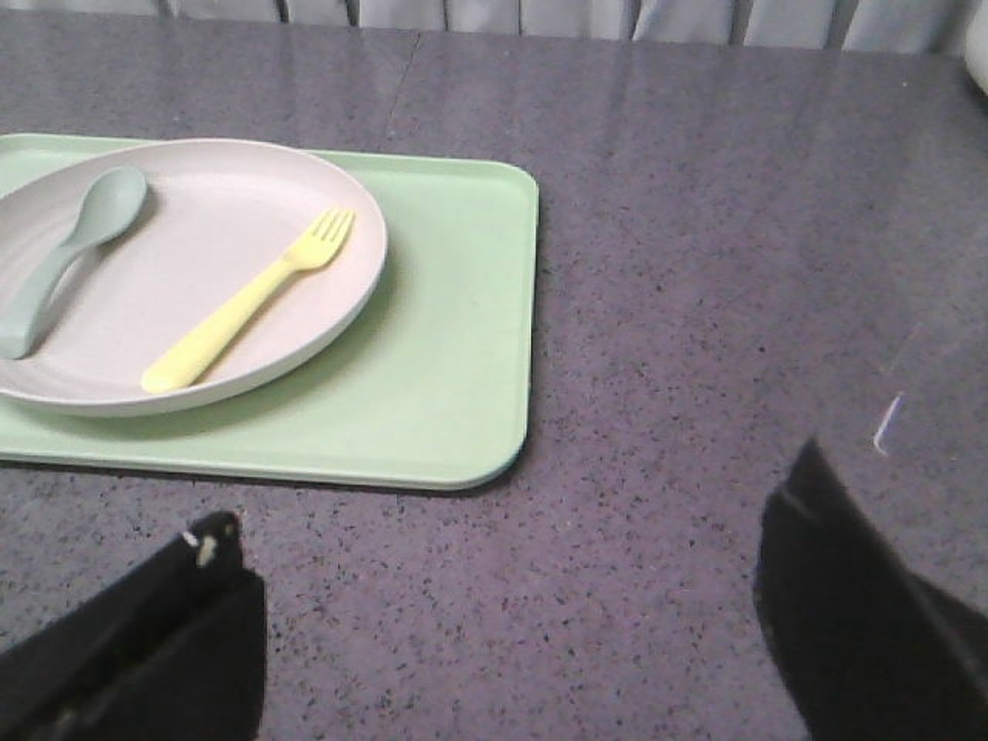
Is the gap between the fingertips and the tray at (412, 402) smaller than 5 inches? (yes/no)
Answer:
No.
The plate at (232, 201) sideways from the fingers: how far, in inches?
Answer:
Left: 6.6 inches.
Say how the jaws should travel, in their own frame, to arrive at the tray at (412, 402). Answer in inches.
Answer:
Left: 1.6 inches, down: 3.1 inches and forward: 9.2 inches.
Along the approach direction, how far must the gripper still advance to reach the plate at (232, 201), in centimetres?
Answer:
Approximately 38.3 centimetres.
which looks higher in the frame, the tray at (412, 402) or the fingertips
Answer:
The tray at (412, 402).
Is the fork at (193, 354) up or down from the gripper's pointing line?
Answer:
Down.
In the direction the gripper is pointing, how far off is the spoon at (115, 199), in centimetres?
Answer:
Approximately 35.7 centimetres.
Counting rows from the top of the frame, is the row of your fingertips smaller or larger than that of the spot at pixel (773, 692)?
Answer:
Smaller.
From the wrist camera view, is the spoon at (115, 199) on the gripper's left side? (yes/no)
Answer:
Yes.
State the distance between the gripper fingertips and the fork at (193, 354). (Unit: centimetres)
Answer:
Approximately 29.9 centimetres.
